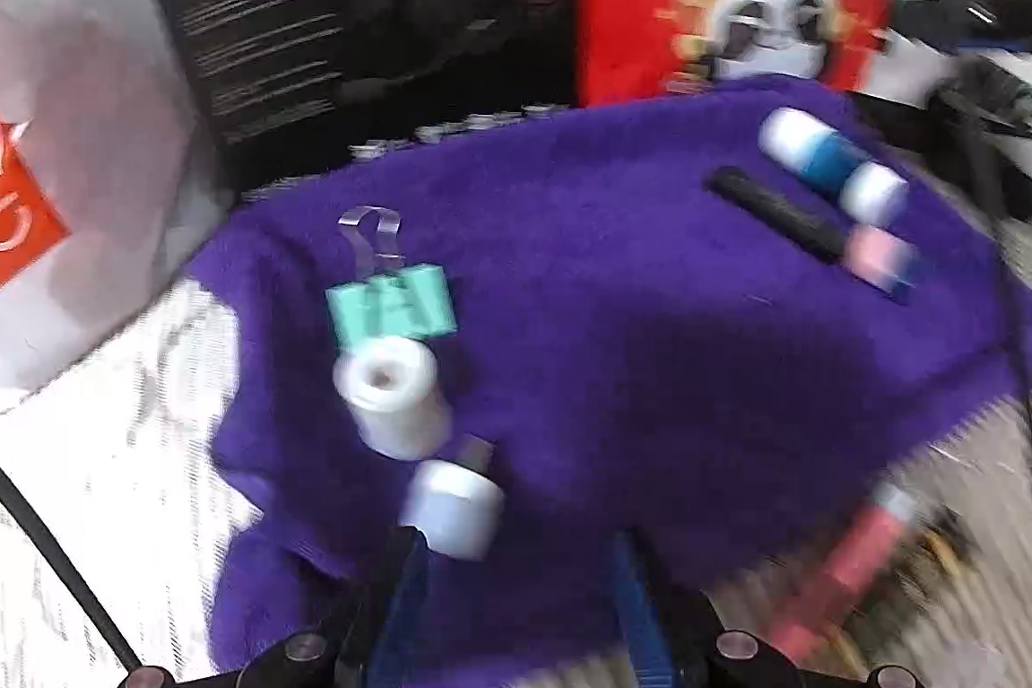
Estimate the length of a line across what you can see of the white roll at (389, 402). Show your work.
True size ≈ 2.9 cm
Edges: (354, 420), (436, 379)
Size in the image = √((436 − 354)² + (420 − 379)²) = 92 px
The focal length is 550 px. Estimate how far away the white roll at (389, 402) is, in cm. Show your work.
Depth = focal length × true size ÷ size in the image = 550 × 2.9 ÷ 92 = 17.3 cm
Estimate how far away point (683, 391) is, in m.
0.19
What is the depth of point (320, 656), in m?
0.07
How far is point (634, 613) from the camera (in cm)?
9.7
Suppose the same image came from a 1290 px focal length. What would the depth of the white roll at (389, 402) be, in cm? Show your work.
Depth = focal length × true size ÷ size in the image = 1290 × 2.9 ÷ 92 = 40.7 cm
